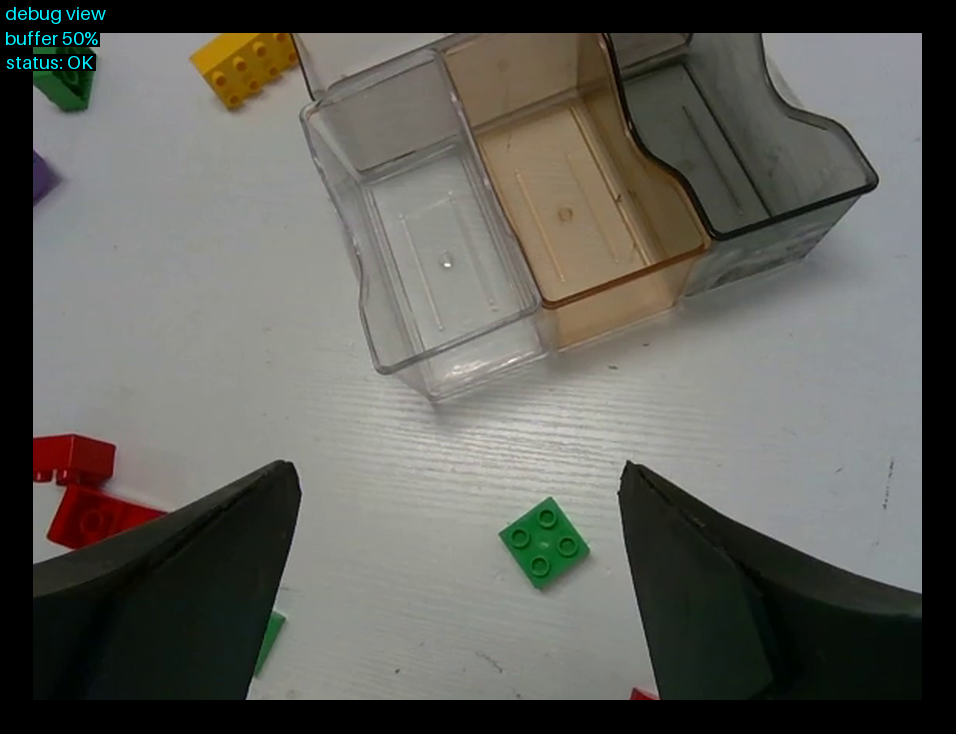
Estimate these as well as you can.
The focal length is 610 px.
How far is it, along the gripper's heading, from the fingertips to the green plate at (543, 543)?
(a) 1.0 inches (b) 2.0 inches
b
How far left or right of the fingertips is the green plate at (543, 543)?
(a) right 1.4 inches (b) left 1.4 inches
a
